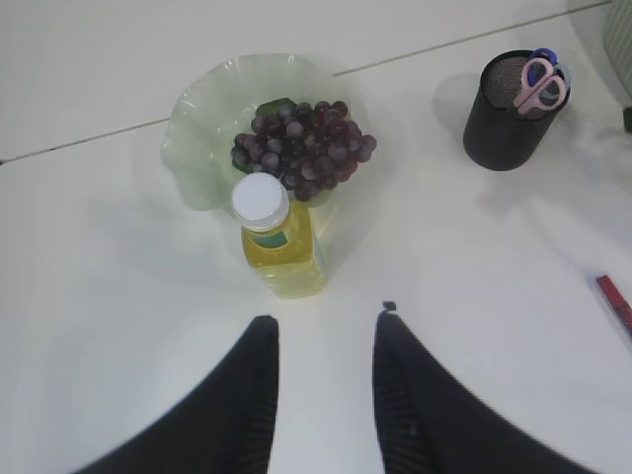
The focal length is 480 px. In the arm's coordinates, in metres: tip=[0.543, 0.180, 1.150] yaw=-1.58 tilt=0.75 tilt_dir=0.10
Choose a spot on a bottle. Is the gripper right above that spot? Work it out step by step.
Bottle: at (279, 242)
Where the gripper would land: (358, 401)
Error right in the picture ≈ -0.057 m
Error up in the picture ≈ 0.114 m
Picture right, in the arm's axes = (cos(yaw), sin(yaw)) = (cos(-1.58), sin(-1.58)) = (-0.009, -1.000)
Picture up, in the arm's axes = (-sin(yaw), cos(yaw)) = (1.000, -0.009)
Move = error right × picture right + error up × picture up = -0.057 × (-0.009, -1.000) + 0.114 × (1.000, -0.009) = (0.115, 0.056) m
Goal = tip + move = (0.543, 0.180) + (0.115, 0.056) = (0.658, 0.236) m
Distance to move = √(0.115² + 0.056²) = 0.128 m
Lined up (within 0.02 m)? 0.128 ≥ 0.02, so no
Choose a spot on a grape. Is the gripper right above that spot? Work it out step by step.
Grape: at (294, 128)
Where the gripper would land: (358, 401)
Error right in the picture ≈ -0.059 m
Error up in the picture ≈ 0.265 m
Picture right, in the arm's axes = (cos(yaw), sin(yaw)) = (cos(-1.58), sin(-1.58)) = (-0.009, -1.000)
Picture up, in the arm's axes = (-sin(yaw), cos(yaw)) = (1.000, -0.009)
Move = error right × picture right + error up × picture up = -0.059 × (-0.009, -1.000) + 0.265 × (1.000, -0.009) = (0.266, 0.057) m
Goal = tip + move = (0.543, 0.180) + (0.266, 0.057) = (0.809, 0.237) m
Distance to move = √(0.266² + 0.057²) = 0.272 m
Lined up (within 0.02 m)? 0.272 ≥ 0.02, so no
